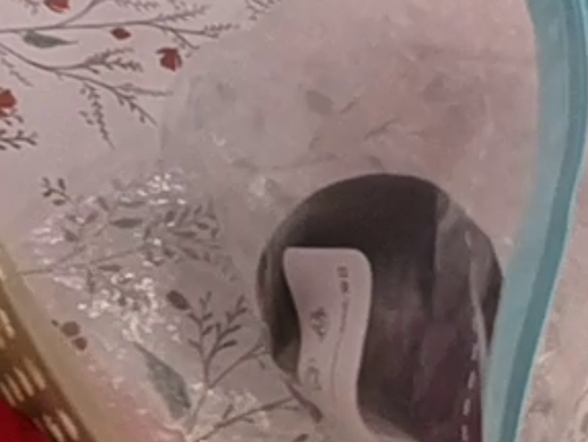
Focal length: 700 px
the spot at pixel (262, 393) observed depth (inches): 11
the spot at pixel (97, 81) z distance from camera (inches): 11
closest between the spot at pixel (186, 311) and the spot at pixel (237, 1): spot at pixel (186, 311)
